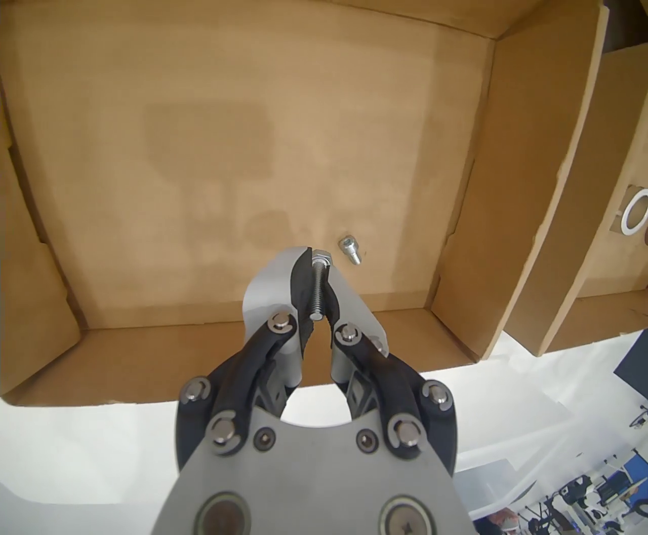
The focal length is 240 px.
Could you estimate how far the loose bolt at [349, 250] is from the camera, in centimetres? The depth is 17.6 centimetres.
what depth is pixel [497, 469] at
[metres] About 0.307 metres from the camera.
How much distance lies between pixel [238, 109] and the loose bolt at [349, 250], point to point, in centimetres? Close to 11.1 centimetres.
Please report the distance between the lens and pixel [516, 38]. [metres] It's 0.125 metres away.
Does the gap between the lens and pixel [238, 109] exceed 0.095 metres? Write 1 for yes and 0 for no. 1
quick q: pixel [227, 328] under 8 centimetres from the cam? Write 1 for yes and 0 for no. 0
